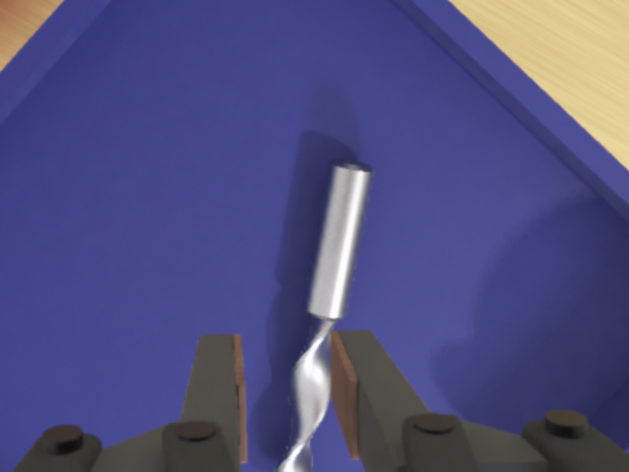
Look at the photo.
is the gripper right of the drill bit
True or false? False
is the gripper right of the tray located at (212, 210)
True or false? True
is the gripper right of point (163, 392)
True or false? True
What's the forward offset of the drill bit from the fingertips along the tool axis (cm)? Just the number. 8.7
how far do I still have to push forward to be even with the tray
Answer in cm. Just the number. 9.9
